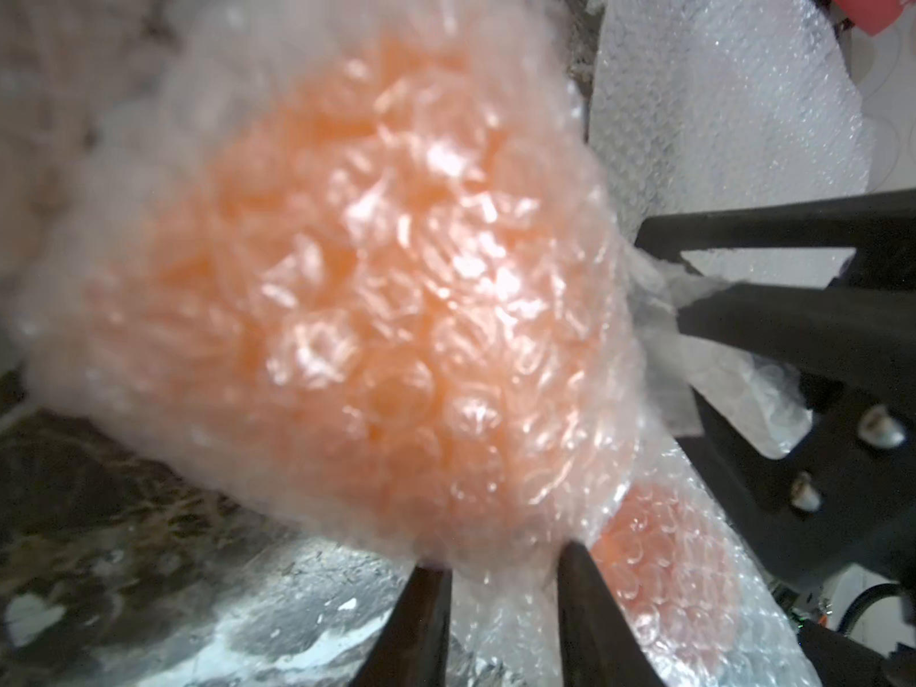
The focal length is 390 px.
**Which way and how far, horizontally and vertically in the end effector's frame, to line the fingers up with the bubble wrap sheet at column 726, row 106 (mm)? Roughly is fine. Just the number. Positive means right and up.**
[146, 103]

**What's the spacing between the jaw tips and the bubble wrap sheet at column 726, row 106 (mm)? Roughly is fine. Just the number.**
287

